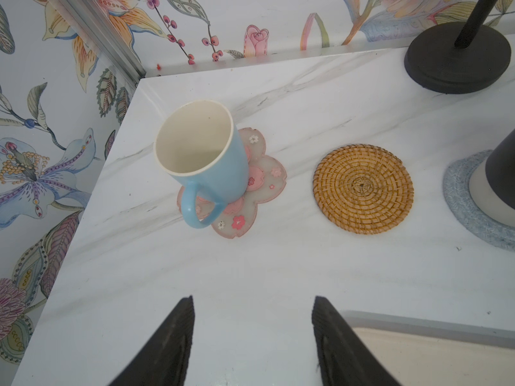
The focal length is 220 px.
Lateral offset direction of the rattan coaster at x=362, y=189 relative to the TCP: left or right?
Right

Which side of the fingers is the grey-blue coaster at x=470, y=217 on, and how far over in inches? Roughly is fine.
Right by 9 inches

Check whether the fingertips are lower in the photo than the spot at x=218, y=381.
No

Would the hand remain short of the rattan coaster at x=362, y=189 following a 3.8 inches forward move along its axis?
Yes

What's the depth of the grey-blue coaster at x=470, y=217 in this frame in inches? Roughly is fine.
About 9 inches

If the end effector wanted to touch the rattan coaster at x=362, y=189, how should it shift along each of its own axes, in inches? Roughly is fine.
Right by 5 inches, down by 1 inch, forward by 6 inches

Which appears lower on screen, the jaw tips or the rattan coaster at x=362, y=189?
The jaw tips

